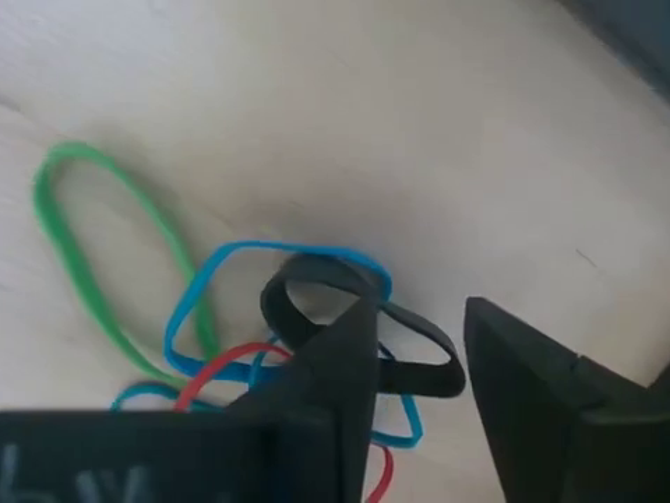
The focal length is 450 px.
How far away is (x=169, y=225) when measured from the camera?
0.13 metres

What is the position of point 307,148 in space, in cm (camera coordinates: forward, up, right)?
(12.2, 2.7, -0.7)

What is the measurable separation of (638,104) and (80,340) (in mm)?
175

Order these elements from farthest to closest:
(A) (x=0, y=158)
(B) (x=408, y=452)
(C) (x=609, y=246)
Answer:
1. (B) (x=408, y=452)
2. (C) (x=609, y=246)
3. (A) (x=0, y=158)

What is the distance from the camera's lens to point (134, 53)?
0.364 ft

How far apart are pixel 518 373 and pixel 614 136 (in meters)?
0.09

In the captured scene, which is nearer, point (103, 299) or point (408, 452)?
point (103, 299)

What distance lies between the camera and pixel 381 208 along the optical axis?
0.422ft

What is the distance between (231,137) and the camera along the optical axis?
119mm

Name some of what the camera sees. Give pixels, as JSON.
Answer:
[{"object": "dark band", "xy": [291, 291]}]

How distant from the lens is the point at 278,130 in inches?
4.70

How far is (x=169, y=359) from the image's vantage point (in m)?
0.14

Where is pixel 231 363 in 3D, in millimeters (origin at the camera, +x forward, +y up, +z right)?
(141, -34, -31)

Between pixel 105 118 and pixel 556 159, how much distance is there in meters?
0.12

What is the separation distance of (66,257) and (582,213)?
0.487 feet

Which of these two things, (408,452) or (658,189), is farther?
(408,452)

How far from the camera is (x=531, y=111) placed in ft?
0.40

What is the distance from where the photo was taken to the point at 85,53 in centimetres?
11.0
